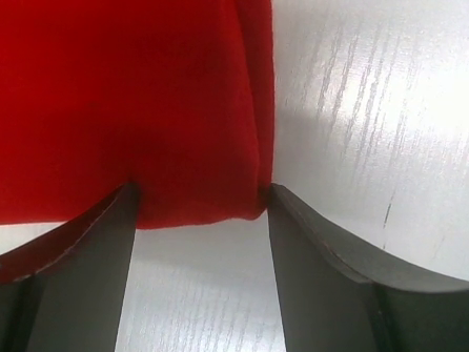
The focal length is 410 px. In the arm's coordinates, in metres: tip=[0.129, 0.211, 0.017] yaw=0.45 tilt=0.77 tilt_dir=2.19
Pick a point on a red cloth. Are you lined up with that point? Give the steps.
Red cloth: at (69, 44)
Going straight down, the gripper lands at: (202, 187)
Offset right in the picture ~ -0.049 m
Offset up in the picture ~ 0.054 m
Picture right, in the arm's axes = (cos(yaw), sin(yaw)) = (cos(0.45), sin(0.45)) = (0.900, 0.435)
Picture up, in the arm's axes = (-sin(yaw), cos(yaw)) = (-0.435, 0.900)
Move = offset right * picture right + offset up * picture up = -0.049 * (0.900, 0.435) + 0.054 * (-0.435, 0.900) = (-0.068, 0.027) m
New position = tip + move = (0.129, 0.211) + (-0.068, 0.027) = (0.061, 0.238) m
Length of the move = sqrt((-0.068)**2 + 0.027**2) = 0.073 m
Lined up (within 0.02 m)? 0.073 >= 0.02, so no
